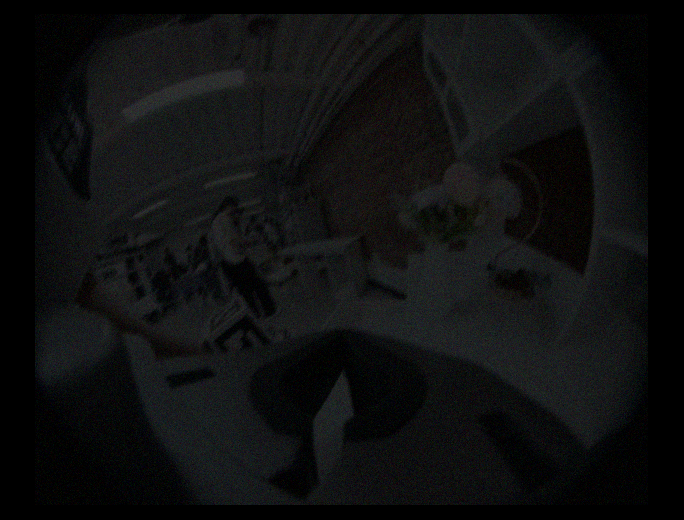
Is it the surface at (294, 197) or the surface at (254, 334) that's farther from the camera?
the surface at (294, 197)
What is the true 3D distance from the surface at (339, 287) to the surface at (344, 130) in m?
roughly 2.16 metres
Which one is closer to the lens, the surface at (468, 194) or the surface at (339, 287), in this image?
the surface at (468, 194)
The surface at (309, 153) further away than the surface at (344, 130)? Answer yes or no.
yes
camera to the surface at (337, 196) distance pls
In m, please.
roughly 2.25 metres
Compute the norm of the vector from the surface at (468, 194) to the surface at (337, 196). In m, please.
roughly 2.29 metres
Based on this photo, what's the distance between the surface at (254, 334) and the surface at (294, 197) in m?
roughly 3.44 metres
